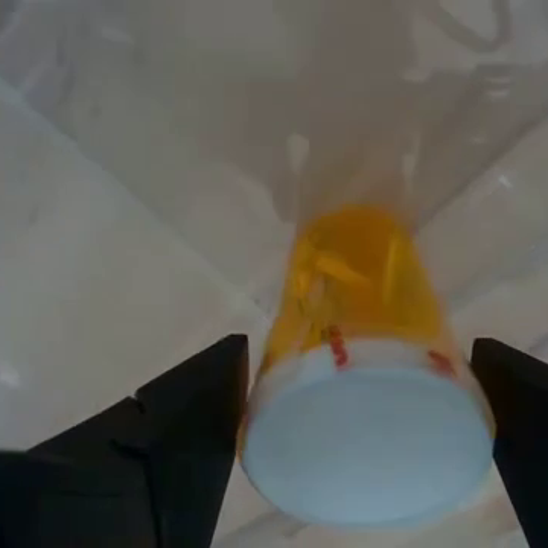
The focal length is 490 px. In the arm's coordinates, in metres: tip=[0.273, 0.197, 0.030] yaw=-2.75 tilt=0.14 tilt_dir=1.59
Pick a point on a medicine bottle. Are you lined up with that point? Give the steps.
Medicine bottle: pixel (363, 382)
Where the gripper would land: (370, 365)
Error right in the image: about -0.002 m
Error up in the image: about 0.018 m (measured parallel to the ground, though from here the point appears below the landing spot)
Image right, in the arm's axes = (cos(yaw), sin(yaw)) = (cos(-2.75), sin(-2.75)) = (-0.924, -0.382)
Image up, in the arm's axes = (-sin(yaw), cos(yaw)) = (0.382, -0.924)
Move = error right * image right + error up * image up = -0.002 * (-0.924, -0.382) + 0.018 * (0.382, -0.924) = (0.009, -0.016) m
New position = tip + move = (0.273, 0.197) + (0.009, -0.016) = (0.282, 0.181) m
Length of the move = sqrt(0.009^2 + (-0.016)^2) = 0.018 m
Lined up (within 0.02 m)? 0.018 < 0.02, so yes
